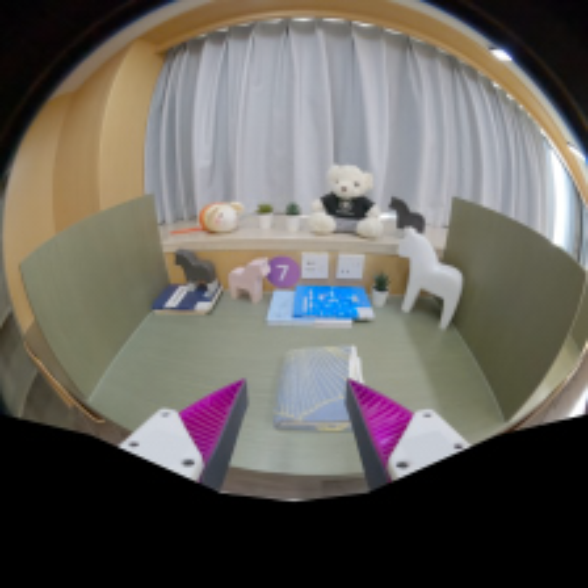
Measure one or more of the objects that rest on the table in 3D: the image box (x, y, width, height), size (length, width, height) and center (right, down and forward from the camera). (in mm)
- blue patterned notebook: [273, 346, 89, 84]; [175, 172, 49]; [56, 191, 436] mm

